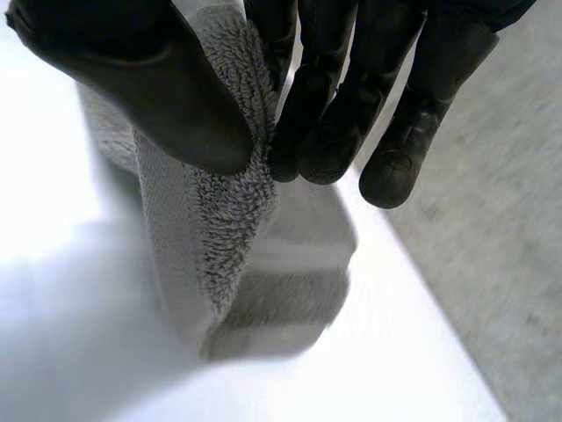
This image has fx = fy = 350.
Let me know whether the surface at 162,366 is farther from the camera than 30 cm.
No.
Which sits closer to the camera, the surface at 420,258 or the surface at 532,251, in this frame?
Looks like the surface at 532,251.
The surface at 464,174 is how far from the camera?
Depth: 54.1 cm.
Guess how far the surface at 544,205 is from the lens.
It's about 48.0 cm away.
I'd like the distance from the camera to the surface at 503,215.
Around 50.9 cm.
how far is it the surface at 162,366 to the surface at 464,174
Best guess: 52.1 cm.
